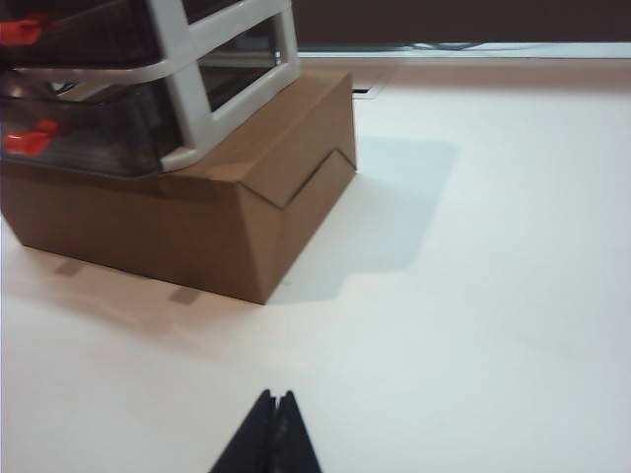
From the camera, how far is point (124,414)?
Around 9.2 inches.
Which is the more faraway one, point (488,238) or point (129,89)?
Point (488,238), I'd say.
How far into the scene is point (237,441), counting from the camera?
Maybe 3.2 inches.
